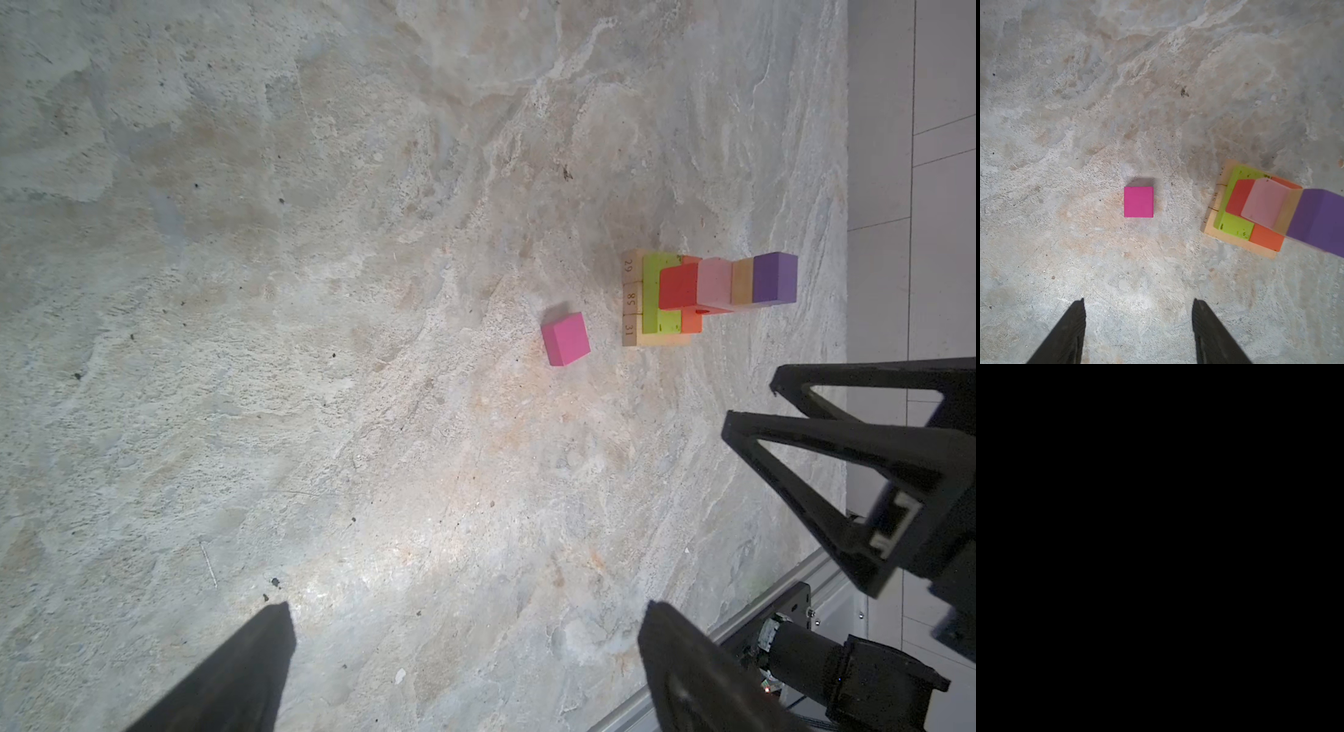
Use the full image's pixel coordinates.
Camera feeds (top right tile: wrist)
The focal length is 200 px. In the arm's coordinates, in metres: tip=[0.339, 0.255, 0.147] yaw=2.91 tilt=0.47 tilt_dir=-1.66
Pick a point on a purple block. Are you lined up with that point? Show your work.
Purple block: at (1326, 222)
Spot straight below the gripper: (1144, 244)
Error right in the picture ≈ 0.104 m
Error up in the picture ≈ 0.037 m
Picture right, in the arm's axes = (cos(yaw), sin(yaw)) = (cos(2.91), sin(2.91)) = (-0.973, 0.230)
Picture up, in the arm's axes = (-sin(yaw), cos(yaw)) = (-0.230, -0.973)
Move = error right × picture right + error up × picture up = 0.104 × (-0.973, 0.230) + 0.037 × (-0.230, -0.973) = (-0.110, -0.012) m
New position = tip + move = (0.339, 0.255) + (-0.110, -0.012) = (0.229, 0.243) m
Distance to move = √((-0.110)² + (-0.012)²) = 0.111 m
Lined up (within 0.02 m)? 0.111 ≥ 0.02, so no
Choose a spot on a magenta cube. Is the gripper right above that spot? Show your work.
Magenta cube: at (1138, 202)
Spot straight below the gripper: (1144, 244)
Error right in the picture ≈ -0.006 m
Error up in the picture ≈ 0.044 m
Picture right, in the arm's axes = (cos(yaw), sin(yaw)) = (cos(2.91), sin(2.91)) = (-0.973, 0.230)
Picture up, in the arm's axes = (-sin(yaw), cos(yaw)) = (-0.230, -0.973)
Move = error right × picture right + error up × picture up = -0.006 × (-0.973, 0.230) + 0.044 × (-0.230, -0.973) = (-0.004, -0.044) m
New position = tip + move = (0.339, 0.255) + (-0.004, -0.044) = (0.335, 0.211) m
Distance to move = √((-0.004)² + (-0.044)²) = 0.044 m
Lined up (within 0.02 m)? 0.044 ≥ 0.02, so no
